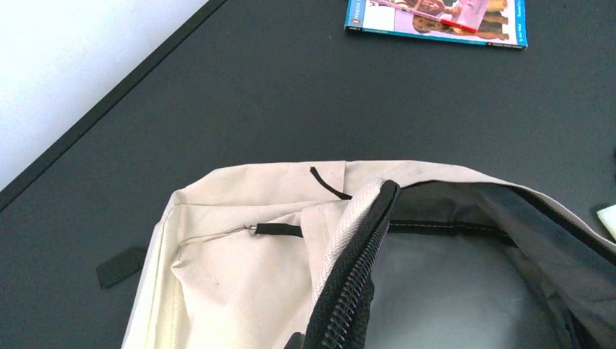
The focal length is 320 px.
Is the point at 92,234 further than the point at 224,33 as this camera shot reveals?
No

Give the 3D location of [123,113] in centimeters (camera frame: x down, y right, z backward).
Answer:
(-7.9, -23.3, -39.0)

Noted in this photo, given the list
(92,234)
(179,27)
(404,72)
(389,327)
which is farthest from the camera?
(179,27)

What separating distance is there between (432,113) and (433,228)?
13.6 centimetres

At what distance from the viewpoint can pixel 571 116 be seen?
0.36 metres

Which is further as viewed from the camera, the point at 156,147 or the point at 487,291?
the point at 156,147

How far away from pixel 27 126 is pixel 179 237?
22.6cm

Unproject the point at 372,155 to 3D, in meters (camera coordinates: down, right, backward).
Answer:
(-0.024, 0.069, -0.353)

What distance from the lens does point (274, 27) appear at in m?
0.42

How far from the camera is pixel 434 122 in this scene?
0.36 metres

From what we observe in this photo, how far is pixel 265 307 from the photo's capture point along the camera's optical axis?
278mm

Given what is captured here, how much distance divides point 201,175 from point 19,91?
20.5 centimetres

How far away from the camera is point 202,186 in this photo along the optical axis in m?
0.32

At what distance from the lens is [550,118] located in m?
0.36

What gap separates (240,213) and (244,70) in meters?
0.19

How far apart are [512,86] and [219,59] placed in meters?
0.36

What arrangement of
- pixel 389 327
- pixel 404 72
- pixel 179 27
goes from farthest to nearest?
1. pixel 179 27
2. pixel 404 72
3. pixel 389 327

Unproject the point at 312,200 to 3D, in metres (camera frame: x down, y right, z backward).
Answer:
(0.023, 0.002, -0.318)

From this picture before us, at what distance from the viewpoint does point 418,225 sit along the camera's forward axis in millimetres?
323

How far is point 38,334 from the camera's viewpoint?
0.31 metres

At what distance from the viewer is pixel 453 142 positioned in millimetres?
353

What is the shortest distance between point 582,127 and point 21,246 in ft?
2.09
